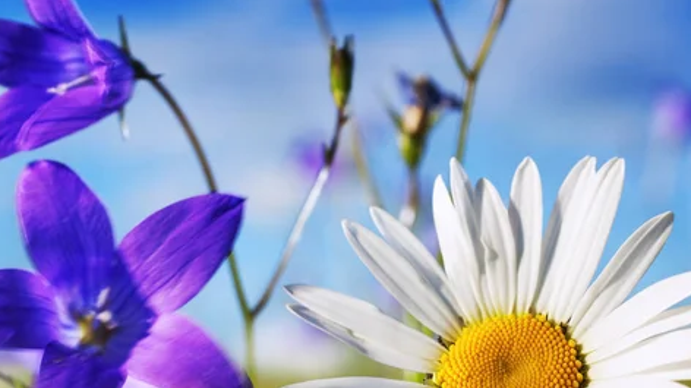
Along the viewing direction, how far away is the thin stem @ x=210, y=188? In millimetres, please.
Estimated at 192 mm.
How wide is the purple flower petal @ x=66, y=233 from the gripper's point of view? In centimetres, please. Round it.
Around 1 cm, I'd say.
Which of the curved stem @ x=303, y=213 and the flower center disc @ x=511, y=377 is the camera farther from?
That would be the curved stem.
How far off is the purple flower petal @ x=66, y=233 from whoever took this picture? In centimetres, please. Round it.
The purple flower petal @ x=66, y=233 sits about 18 cm away.
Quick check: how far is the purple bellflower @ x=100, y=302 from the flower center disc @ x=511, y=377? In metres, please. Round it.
I get 0.04 m.
